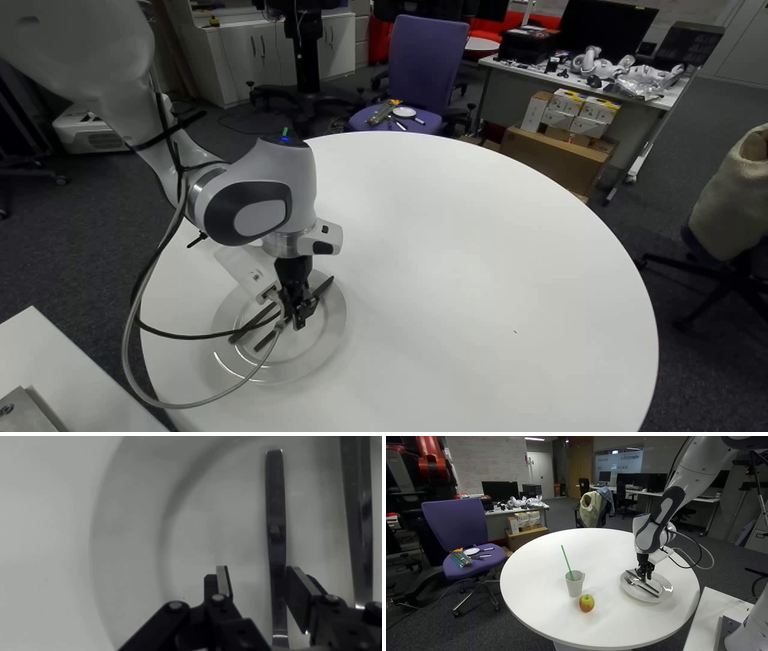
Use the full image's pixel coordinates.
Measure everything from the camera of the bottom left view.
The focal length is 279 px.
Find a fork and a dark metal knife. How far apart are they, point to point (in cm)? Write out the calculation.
Fork: at (357, 505), depth: about 15.9 cm
Dark metal knife: at (275, 497), depth: about 17.1 cm
Gap across the image: about 4.4 cm
Depth gap = 17.1 - 15.9 = 1.2 cm
Total distance = sqrt(gap across the image^2 + depth gap^2) = sqrt(4.4^2 + 1.2^2) = 4.6 cm
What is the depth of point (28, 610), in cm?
21.5
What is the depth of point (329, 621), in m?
0.10
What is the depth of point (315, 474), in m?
0.17
